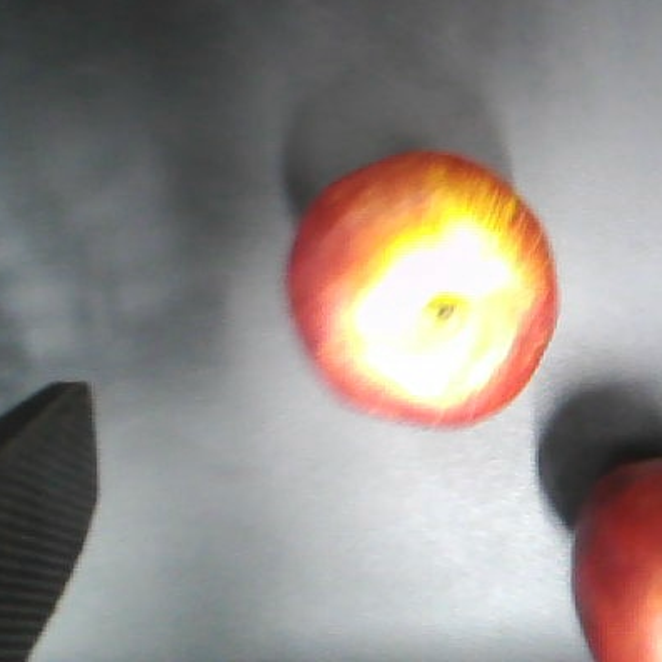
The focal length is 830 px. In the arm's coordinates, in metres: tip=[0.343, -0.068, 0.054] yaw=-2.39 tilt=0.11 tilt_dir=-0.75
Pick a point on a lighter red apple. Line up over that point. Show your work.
Lighter red apple: at (422, 290)
Spot straight below the gripper: (390, 292)
Gap right in the image ≈ 0.008 m
Gap up in the image ≈ 0.000 m
Image right, in the arm's axes = (cos(yaw), sin(yaw)) = (cos(-2.39), sin(-2.39)) = (-0.731, -0.683)
Image up, in the arm's axes = (-sin(yaw), cos(yaw)) = (0.683, -0.731)
Move = gap right · image right + gap up · image up = 0.008 · (-0.731, -0.683) + 0.000 · (0.683, -0.731) = (-0.006, -0.005) m
Goal = tip + move = (0.343, -0.068) + (-0.006, -0.005) = (0.337, -0.073) m
Length of the move = √((-0.006)² + (-0.005)²) = 0.008 m
Lined up to begin with (within 0.02 m)? 0.008 < 0.02, so yes
